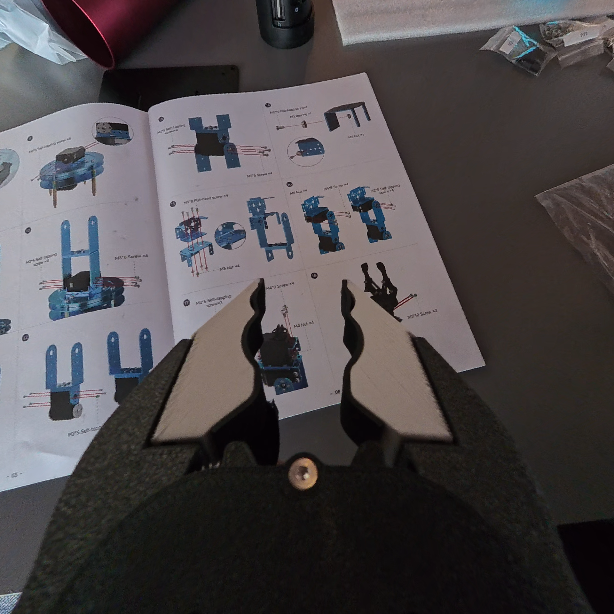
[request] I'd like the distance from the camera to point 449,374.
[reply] Around 7.9 centimetres
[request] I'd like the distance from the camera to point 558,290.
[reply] Around 19.5 centimetres
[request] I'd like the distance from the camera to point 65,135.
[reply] Around 21.5 centimetres
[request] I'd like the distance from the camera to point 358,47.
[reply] Around 26.0 centimetres
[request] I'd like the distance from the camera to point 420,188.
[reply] Around 21.8 centimetres
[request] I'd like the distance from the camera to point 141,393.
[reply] Around 7.2 centimetres
